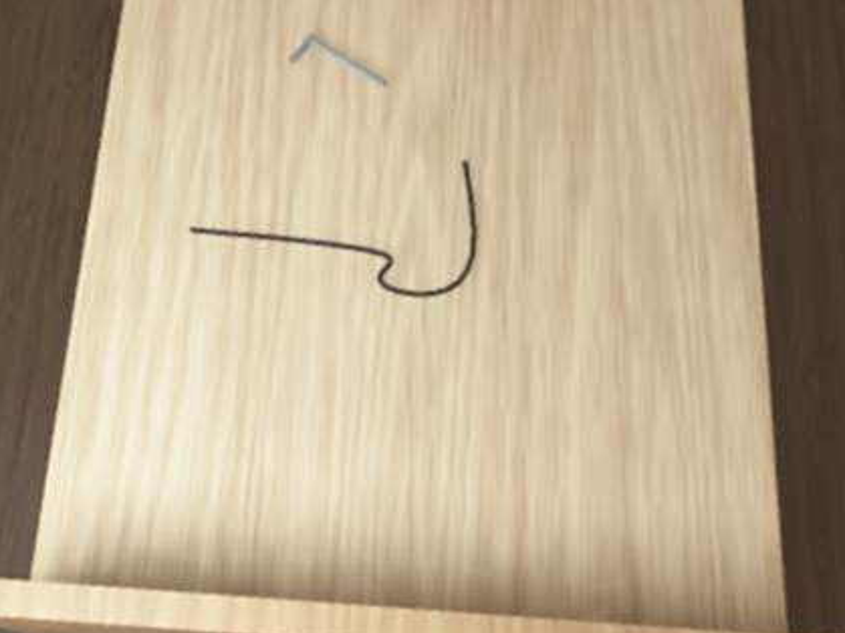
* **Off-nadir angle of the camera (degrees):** 20
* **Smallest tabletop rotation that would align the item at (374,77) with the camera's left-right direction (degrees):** 33
